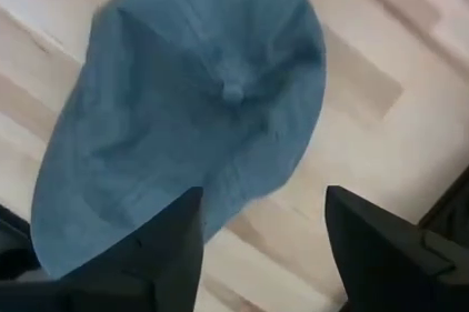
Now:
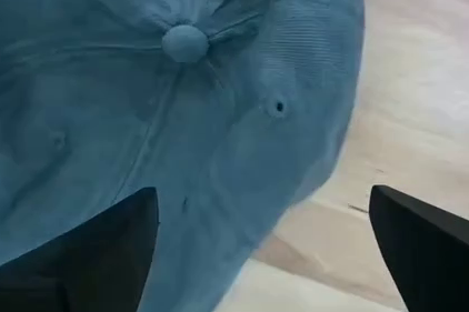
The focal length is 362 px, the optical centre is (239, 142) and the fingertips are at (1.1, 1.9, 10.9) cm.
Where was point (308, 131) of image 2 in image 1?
[284, 152]
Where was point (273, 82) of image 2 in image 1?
[277, 123]
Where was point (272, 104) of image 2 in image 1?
[274, 134]
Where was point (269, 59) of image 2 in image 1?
[277, 114]
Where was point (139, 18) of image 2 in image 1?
[217, 76]
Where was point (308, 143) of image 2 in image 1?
[283, 158]
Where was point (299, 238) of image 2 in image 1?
[256, 220]
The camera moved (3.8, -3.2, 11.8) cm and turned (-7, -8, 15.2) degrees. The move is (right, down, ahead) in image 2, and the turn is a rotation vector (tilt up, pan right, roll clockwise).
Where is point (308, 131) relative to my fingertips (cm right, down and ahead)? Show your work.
Match in image 1: (284, 152)
Lens distortion: small
Corrected for the turn = (284, 152) rotated by (7, 8, -15.2) degrees = (332, 88)
Parallax in y = 88 - 131 = -43 px
Pixels from centre = 88 - 142 = -54 px
Depth = (focal length × move down - pixels from centre × move ahead) / parallax = (362 × (-3.2) - (-54) × 11.8) / (-43) = (-1158.4 - (-637.2)) / (-43) = -521.2 / (-43) = 12.1 cm
Right of the camera = (x - centre x) × depth / focal length = (308 - 239) × 12.1 / 362 = 2.3 cm
Down from the camera = (y - centre y) × depth / focal length = (131 - 142) × 12.1 / 362 = -0.4 cm
Offset = (right, down, depth) - fingertips = (2.3, -0.4, 12.1) - (1.1, 1.9, 10.9) = (1.2, -2.3, 1.2) cm
Between the fingers? no
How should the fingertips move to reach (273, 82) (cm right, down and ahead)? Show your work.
Match in image 1: (277, 123)
Lens distortion: small
Corrected for the turn = (277, 123) rotated by (7, 8, -15.2) degrees = (317, 61)
Parallax in x = 317 - 273 = 44 px
Pixels from centre = 317 - 239 = 78 px
Depth = (focal length × move right - pixels from centre × move ahead) / parallax = (362 × 3.8 - 78 × 11.8) / 44 = (1375.6 - 920.4) / 44 = 455.2 / 44 = 10.3 cm
Right of the camera = (x - centre x) × depth / focal length = (273 - 239) × 10.3 / 362 = 1.0 cm
Down from the camera = (y - centre y) × depth / focal length = (82 - 142) × 10.3 / 362 = -1.7 cm
Offset = (right, down, depth) - fingertips = (1.0, -1.7, 10.3) - (1.1, 1.9, 10.9) = (-0.1, -3.6, -0.6) cm
Between the fingers? no
